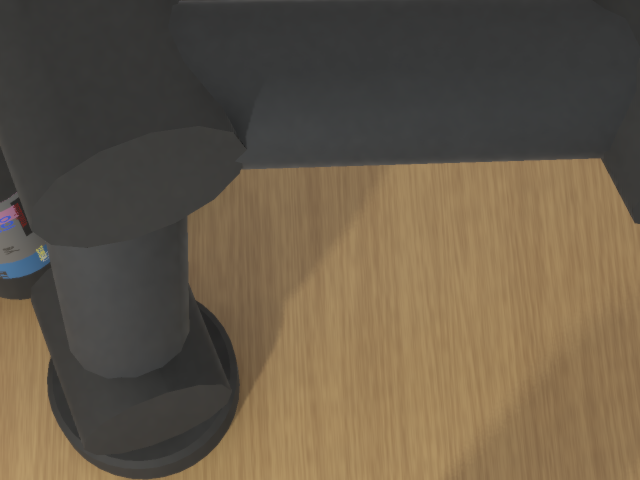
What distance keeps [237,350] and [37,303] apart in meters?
0.155

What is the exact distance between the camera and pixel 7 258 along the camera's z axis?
95.4 centimetres

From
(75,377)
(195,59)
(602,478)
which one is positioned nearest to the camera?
(195,59)

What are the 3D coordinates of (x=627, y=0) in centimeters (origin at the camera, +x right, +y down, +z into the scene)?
(12.5, -9.7, 63.6)

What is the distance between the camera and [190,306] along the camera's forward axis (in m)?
0.901

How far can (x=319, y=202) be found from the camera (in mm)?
1046

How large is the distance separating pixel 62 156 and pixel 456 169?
509 millimetres

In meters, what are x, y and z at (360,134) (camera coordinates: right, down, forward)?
(0.016, -0.042, 0.622)

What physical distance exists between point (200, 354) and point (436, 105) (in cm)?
31.0

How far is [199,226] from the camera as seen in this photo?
3.412ft

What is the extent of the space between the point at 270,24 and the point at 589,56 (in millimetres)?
128

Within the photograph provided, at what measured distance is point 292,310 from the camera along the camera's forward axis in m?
1.018

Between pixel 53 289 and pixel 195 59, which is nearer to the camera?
pixel 195 59

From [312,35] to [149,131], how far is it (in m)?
0.081

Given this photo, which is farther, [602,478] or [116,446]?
[602,478]

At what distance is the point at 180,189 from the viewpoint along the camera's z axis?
63.1 cm

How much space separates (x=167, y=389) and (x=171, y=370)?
0.040ft

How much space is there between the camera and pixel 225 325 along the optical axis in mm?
1014

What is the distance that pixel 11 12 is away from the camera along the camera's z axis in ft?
1.977

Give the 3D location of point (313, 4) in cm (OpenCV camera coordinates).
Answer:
(-0.3, -9.4, 62.8)

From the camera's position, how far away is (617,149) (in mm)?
643

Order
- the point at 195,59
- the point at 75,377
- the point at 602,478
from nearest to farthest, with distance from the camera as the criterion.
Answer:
1. the point at 195,59
2. the point at 75,377
3. the point at 602,478
